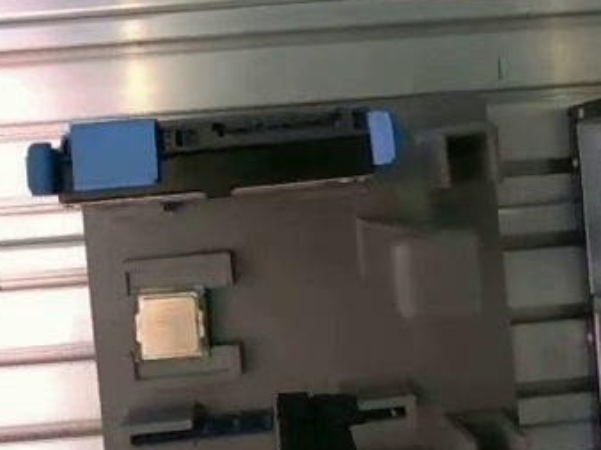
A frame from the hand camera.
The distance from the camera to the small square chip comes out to 353 millimetres.
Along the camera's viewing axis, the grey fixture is 368 millimetres out.
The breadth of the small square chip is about 35 millimetres.
